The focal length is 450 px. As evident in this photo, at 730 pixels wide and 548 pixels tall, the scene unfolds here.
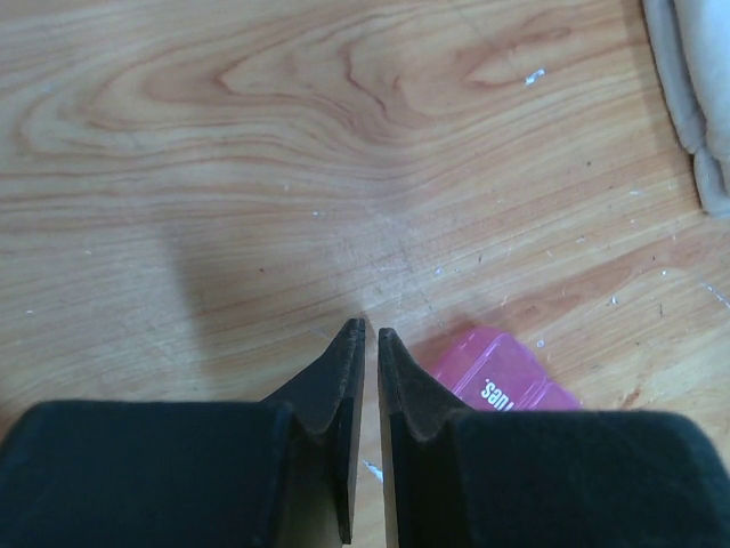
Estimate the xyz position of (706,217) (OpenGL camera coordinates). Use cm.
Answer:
(15.1, 2.7, -19.9)

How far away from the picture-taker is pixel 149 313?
136 millimetres

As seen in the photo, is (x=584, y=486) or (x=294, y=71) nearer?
(x=584, y=486)

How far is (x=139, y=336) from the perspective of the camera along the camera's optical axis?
0.448ft

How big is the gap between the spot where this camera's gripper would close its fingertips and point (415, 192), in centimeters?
5.2

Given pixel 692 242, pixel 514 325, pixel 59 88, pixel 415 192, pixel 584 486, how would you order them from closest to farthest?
1. pixel 584 486
2. pixel 59 88
3. pixel 415 192
4. pixel 514 325
5. pixel 692 242

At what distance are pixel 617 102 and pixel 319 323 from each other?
0.15m

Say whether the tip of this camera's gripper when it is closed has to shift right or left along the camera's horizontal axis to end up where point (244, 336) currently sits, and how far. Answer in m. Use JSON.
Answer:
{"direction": "left", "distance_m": 0.041}

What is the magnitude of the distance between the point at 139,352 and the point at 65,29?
0.305 feet

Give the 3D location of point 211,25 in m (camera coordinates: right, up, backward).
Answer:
(-0.047, 0.074, -0.130)

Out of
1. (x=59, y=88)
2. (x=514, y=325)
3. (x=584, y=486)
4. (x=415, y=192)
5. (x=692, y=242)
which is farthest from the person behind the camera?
(x=692, y=242)

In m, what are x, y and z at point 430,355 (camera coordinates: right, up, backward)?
(0.022, -0.029, -0.167)

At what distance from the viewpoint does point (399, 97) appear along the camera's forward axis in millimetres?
150

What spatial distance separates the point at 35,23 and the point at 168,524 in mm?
144

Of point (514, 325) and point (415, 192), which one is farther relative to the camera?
point (514, 325)

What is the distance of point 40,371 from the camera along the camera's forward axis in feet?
0.43

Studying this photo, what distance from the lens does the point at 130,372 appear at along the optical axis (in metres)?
0.14

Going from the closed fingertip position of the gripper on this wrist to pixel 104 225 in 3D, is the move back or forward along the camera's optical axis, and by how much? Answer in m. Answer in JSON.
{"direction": "back", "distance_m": 0.020}

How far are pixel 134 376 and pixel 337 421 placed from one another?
95 millimetres

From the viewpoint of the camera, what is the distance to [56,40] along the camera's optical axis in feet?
0.39

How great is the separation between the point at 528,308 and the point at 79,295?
0.512 feet

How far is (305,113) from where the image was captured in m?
0.14

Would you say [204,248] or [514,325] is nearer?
[204,248]

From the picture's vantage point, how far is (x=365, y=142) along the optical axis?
0.15m

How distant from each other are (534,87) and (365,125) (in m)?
0.07

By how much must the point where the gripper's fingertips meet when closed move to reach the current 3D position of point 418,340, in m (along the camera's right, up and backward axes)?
(0.018, -0.005, -0.016)

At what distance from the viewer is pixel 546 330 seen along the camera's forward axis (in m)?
0.18
